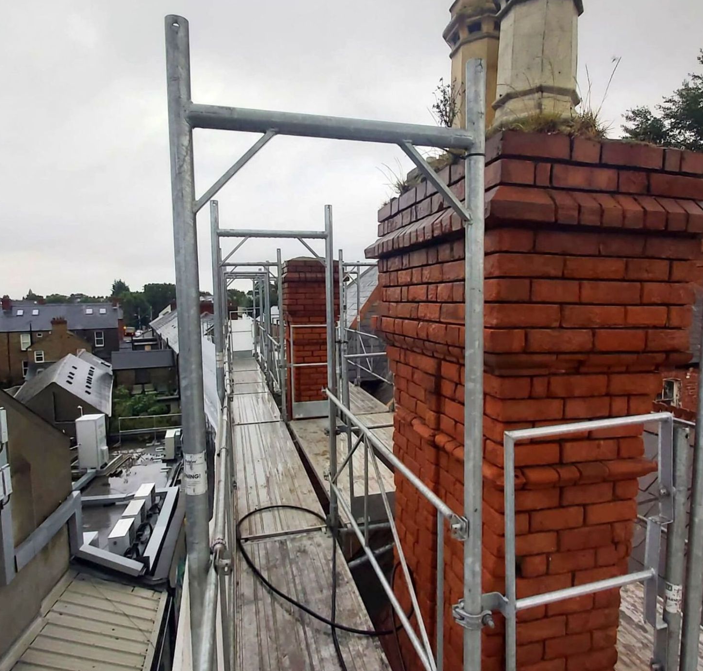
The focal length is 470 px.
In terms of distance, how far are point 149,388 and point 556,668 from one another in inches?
1293

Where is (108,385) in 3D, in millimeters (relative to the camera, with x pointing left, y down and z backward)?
(12642, 2609, -25099)

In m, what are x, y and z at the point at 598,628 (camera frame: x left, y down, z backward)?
(-1.03, 1.22, -1.95)

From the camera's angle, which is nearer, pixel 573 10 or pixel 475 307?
pixel 475 307

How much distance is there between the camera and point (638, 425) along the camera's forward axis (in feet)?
6.34

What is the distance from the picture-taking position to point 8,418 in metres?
7.19

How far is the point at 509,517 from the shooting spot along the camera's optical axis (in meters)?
1.42

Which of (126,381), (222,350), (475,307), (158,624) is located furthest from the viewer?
(126,381)

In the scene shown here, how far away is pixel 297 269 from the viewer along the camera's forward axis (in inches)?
291

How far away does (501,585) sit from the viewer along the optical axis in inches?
72.0

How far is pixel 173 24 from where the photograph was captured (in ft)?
4.35

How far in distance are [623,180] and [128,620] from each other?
890 cm

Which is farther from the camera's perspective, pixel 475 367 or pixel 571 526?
pixel 571 526

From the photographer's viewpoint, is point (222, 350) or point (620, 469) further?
point (222, 350)

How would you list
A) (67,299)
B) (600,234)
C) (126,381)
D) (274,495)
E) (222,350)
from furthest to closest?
(67,299)
(126,381)
(222,350)
(274,495)
(600,234)

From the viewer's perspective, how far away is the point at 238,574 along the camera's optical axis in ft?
11.1

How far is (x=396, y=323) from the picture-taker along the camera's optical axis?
2.49m

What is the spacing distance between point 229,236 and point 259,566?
136 inches

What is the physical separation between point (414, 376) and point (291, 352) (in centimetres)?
494

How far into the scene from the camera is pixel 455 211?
1.40 meters

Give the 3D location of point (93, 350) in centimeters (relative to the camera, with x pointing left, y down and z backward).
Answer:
(1952, 111, -3642)

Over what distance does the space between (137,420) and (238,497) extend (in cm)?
2277

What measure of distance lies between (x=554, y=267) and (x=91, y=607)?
9154mm
